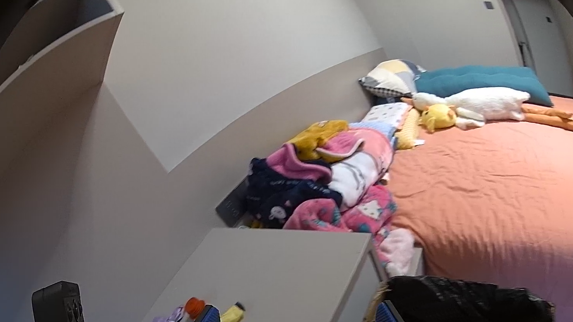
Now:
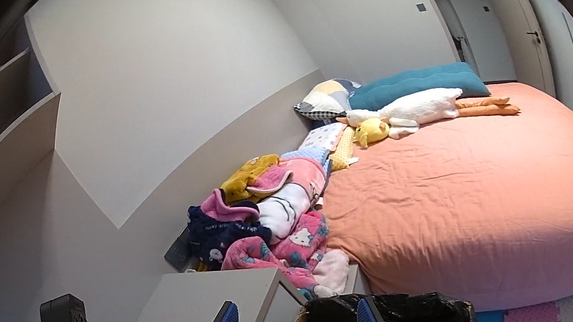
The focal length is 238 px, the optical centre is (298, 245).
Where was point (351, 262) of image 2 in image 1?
[415, 244]
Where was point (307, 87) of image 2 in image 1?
[371, 63]
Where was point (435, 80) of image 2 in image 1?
[501, 79]
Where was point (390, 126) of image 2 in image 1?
[457, 115]
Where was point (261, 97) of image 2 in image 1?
[328, 64]
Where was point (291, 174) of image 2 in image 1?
[362, 143]
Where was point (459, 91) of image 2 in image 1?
[527, 95]
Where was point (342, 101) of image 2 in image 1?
[408, 83]
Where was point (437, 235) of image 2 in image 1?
[503, 234]
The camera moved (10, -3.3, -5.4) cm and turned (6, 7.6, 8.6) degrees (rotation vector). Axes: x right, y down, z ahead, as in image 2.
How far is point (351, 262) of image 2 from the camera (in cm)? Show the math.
In image 1: (415, 244)
Lens distortion: too large to triangulate
Depth by eye: about 78.1 cm
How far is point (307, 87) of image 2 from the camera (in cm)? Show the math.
In image 1: (371, 63)
Lens distortion: too large to triangulate
Depth by eye: about 178.9 cm
